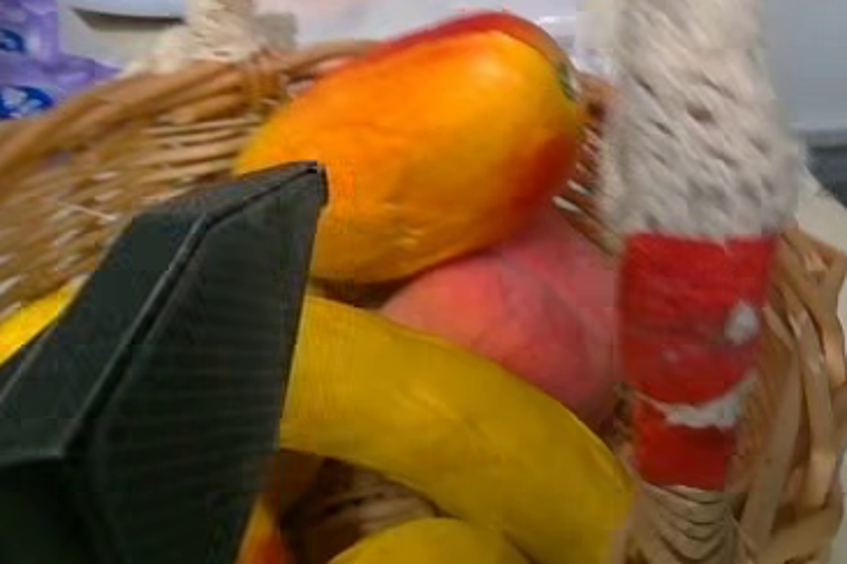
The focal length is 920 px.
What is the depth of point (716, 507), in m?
0.112
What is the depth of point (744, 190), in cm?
9.9
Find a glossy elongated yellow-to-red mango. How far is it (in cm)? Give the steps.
Position in the image: (445, 135)
Edges: (371, 50), (471, 251)
Apparent size = sqrt((471 - 371)**2 + (251 - 50)**2) = 225 px
Real size ~ 5.6 cm
Distance from the camera = focal length * real size / apparent size = 920 * 5.6 / 225 = 22.9 cm
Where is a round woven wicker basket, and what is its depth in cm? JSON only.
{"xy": [24, 211], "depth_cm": 22.6}
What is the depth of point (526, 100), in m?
0.216
